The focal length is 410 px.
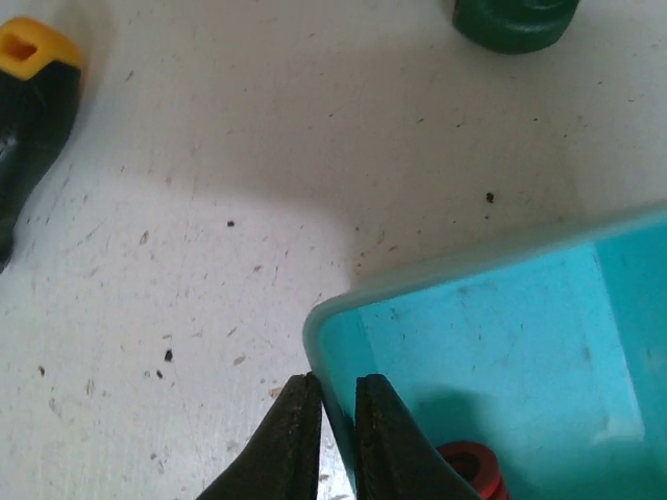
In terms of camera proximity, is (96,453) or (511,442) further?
(96,453)

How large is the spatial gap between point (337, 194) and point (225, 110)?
5.3 centimetres

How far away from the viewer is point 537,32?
0.130 metres

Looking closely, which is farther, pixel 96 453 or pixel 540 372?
pixel 96 453

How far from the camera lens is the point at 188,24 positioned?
153 mm

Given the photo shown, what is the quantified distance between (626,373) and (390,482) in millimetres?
136

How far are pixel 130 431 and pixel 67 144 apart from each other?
121 mm

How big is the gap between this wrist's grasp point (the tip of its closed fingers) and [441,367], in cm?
6.4

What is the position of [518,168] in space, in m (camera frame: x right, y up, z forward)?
(0.067, 0.032, 0.151)

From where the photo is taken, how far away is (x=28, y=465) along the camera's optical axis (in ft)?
0.569

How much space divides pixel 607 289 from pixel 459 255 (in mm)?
53

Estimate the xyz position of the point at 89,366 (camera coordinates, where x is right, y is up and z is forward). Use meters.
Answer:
(-0.105, -0.046, 0.168)

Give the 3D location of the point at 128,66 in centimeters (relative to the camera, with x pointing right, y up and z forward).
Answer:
(-8.2, 7.3, 15.6)

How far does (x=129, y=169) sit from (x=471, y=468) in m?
0.170

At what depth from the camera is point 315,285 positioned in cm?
15.9

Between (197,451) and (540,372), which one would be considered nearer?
(540,372)

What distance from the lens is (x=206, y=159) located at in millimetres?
157

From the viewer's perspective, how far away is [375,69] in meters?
0.151

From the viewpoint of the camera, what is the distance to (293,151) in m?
0.155

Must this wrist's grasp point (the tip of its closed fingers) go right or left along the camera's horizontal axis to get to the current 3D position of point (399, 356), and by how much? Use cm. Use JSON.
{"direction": "right", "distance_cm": 2.1}

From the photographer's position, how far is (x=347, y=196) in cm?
15.5

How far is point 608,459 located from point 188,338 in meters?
0.167

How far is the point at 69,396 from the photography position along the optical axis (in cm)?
16.9

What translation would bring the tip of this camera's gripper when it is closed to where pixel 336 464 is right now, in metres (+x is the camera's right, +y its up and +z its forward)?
(-0.002, -0.052, 0.070)

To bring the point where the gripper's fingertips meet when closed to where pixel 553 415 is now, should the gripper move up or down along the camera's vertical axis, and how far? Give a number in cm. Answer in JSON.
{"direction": "down", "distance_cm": 2.6}
